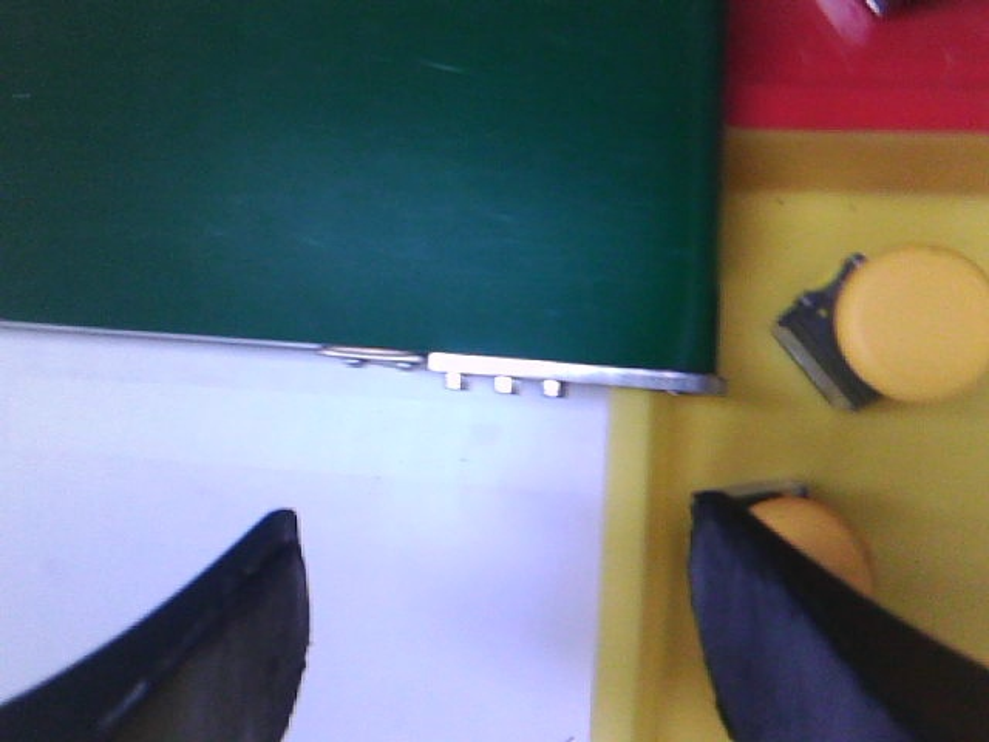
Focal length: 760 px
Direction check: does moving the yellow tray at (679, 464) to the red tray at (867, 85) mean going left or right in the image?
=> right
To steer the gripper away from the red tray at (867, 85), which vertical direction in the image is correct?
=> down
If we drive the gripper forward 10 cm, do the fingertips go past the point where they'd be even with the red tray at (867, 85)? Reply YES or NO.
=> NO
